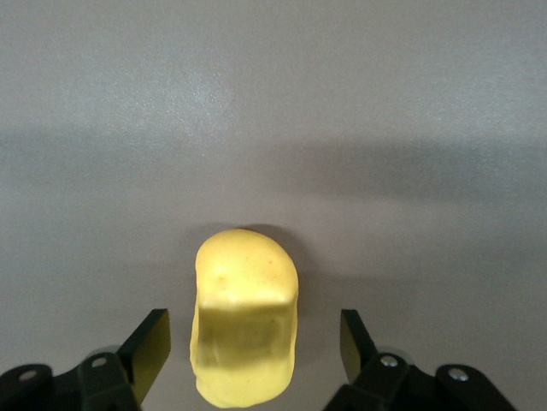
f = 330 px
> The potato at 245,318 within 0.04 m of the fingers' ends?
yes
